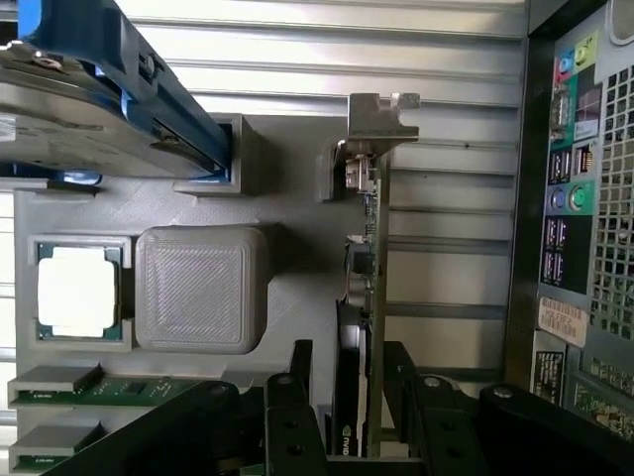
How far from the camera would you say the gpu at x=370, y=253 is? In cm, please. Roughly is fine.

The camera is 15 cm from the gpu at x=370, y=253.

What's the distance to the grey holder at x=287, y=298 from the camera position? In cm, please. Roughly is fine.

Estimated at 23 cm.

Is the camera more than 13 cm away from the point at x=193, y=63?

Yes.

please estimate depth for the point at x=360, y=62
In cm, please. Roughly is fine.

I'd estimate 23 cm.

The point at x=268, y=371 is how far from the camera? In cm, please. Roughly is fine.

Roughly 23 cm from the viewpoint.

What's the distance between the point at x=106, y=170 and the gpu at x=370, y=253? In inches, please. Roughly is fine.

~6 in

